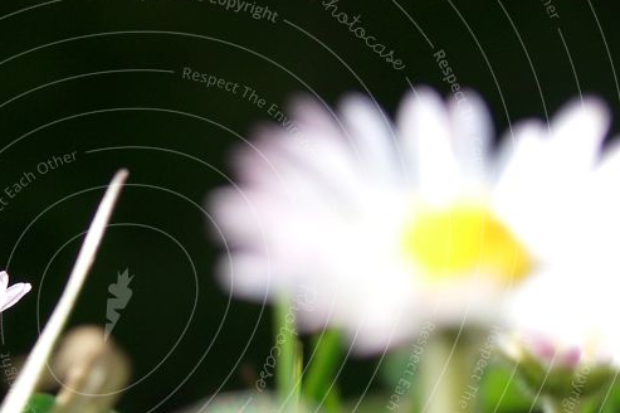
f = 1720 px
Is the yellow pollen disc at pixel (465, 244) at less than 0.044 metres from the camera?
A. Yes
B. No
B
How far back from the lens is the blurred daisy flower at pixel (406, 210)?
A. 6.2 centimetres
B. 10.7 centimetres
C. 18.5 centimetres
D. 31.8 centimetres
B
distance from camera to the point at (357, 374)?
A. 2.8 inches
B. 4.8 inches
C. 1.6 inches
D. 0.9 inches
B
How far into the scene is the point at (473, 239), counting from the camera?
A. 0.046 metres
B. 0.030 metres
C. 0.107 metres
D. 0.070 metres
C
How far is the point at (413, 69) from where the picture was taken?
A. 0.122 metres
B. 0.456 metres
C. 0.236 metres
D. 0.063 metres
A
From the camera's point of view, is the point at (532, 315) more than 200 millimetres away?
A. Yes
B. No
B
